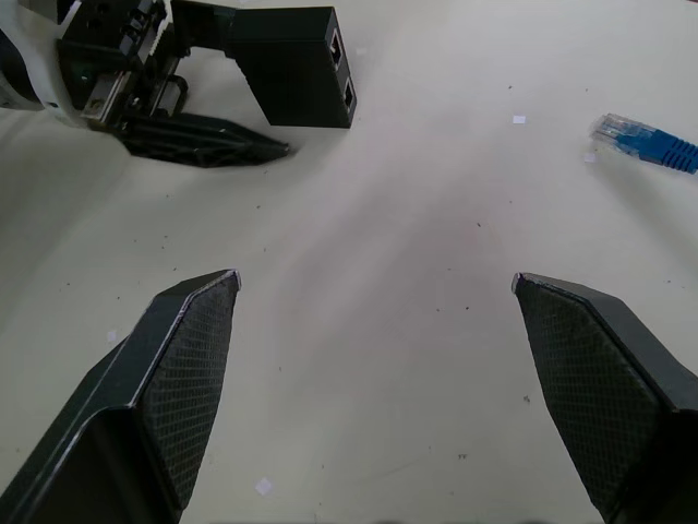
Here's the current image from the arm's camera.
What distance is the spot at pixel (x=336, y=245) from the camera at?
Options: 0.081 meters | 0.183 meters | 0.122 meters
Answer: 0.183 meters
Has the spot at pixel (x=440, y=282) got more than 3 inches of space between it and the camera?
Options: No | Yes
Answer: Yes
